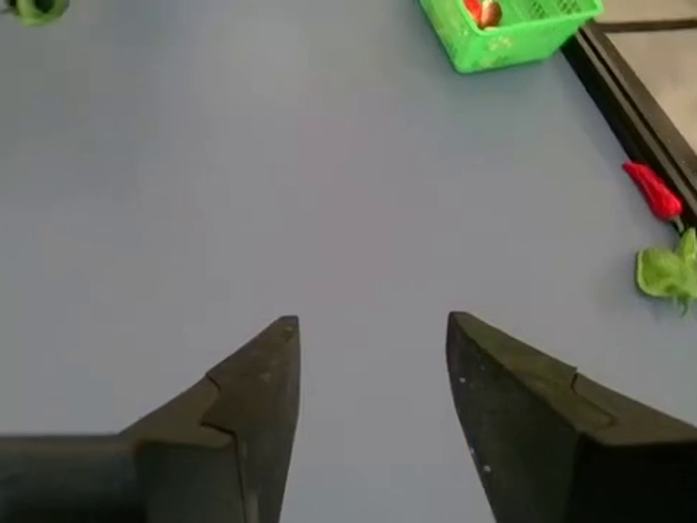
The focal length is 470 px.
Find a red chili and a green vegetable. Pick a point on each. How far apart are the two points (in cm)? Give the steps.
Red chili: at (662, 201), depth ≈ 33.8 cm
Green vegetable: at (665, 268), depth ≈ 30.1 cm
Gap across the image ≈ 5.4 cm
Depth gap = 33.8 - 30.1 = 3.7 cm
Distance = √(gap across the image² + depth gap²) = √(5.4² + 3.7²) = 6.5 cm
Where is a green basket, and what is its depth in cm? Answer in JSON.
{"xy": [540, 22], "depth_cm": 36.0}
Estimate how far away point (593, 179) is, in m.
0.358
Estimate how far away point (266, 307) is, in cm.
27.8
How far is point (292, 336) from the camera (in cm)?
9.4
